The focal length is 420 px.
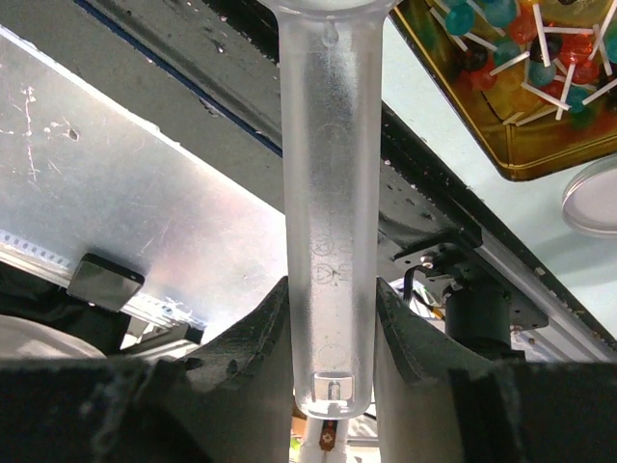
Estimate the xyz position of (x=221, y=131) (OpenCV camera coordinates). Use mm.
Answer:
(-65, -75, 317)

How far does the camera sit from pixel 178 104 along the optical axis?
303mm

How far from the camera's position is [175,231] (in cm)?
45.7

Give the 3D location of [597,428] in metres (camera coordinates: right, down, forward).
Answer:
(0.022, 0.015, 0.030)

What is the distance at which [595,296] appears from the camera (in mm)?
404

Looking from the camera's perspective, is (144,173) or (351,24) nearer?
(351,24)

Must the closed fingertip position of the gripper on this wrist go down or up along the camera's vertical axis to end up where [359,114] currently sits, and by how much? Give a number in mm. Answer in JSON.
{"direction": "up", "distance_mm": 44}

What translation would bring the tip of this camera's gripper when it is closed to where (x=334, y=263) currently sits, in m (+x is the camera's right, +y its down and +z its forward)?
(-0.002, -0.010, -0.043)

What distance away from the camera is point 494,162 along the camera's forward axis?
0.224m

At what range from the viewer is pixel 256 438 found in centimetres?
6.8

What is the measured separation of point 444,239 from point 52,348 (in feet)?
2.686

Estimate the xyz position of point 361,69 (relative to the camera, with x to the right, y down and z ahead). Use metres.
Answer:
(0.011, -0.034, 0.087)

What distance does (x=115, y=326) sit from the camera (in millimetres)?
921

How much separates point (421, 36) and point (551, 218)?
8.00 inches

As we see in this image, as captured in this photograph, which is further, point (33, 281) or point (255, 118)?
point (33, 281)

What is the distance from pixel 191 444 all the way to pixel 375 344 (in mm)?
68

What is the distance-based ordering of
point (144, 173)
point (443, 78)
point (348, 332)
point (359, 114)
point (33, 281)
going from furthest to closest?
1. point (33, 281)
2. point (144, 173)
3. point (443, 78)
4. point (348, 332)
5. point (359, 114)

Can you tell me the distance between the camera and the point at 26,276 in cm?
80.1

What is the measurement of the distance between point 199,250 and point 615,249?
0.415 metres

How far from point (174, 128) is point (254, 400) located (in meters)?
0.296

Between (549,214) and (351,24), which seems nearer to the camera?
(351,24)

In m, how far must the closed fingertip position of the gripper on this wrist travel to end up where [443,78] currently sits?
0.125

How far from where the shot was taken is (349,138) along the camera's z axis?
0.303 ft

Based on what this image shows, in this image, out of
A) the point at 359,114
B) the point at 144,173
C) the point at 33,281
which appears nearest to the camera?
the point at 359,114

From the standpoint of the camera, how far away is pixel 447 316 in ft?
1.348

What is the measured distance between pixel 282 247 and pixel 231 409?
1.274ft

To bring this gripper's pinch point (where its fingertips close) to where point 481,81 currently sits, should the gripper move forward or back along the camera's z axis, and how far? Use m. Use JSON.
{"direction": "forward", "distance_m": 0.076}
